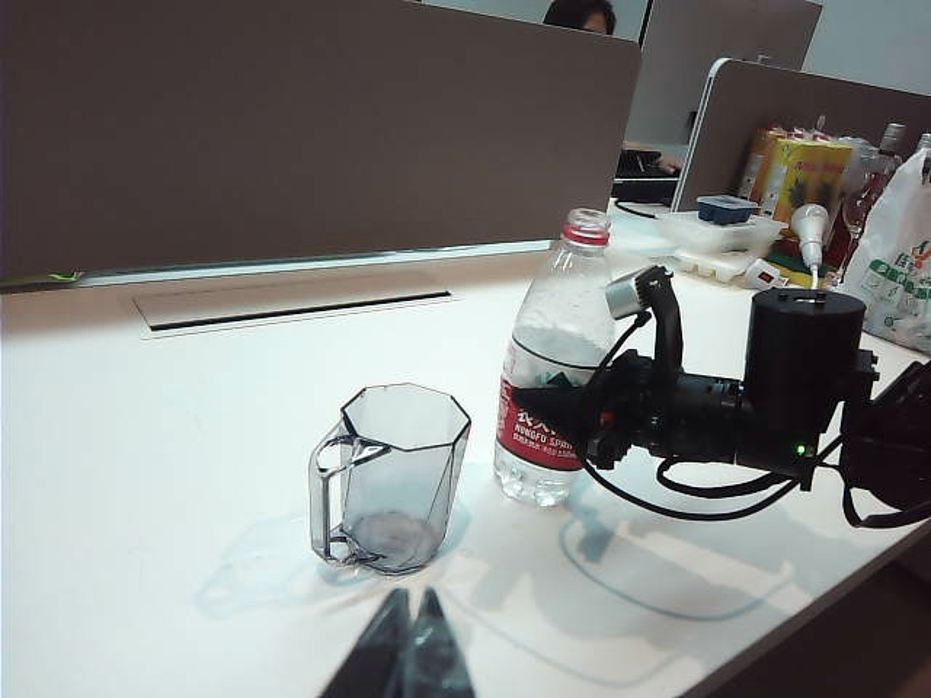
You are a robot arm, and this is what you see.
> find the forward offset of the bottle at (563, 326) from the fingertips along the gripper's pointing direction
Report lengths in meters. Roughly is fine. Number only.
0.35
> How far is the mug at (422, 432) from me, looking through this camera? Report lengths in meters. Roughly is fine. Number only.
0.46
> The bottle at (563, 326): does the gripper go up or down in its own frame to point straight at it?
down
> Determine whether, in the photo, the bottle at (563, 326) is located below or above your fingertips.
above
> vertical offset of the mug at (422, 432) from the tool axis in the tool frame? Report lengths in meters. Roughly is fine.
down 0.19
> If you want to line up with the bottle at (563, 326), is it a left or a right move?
right
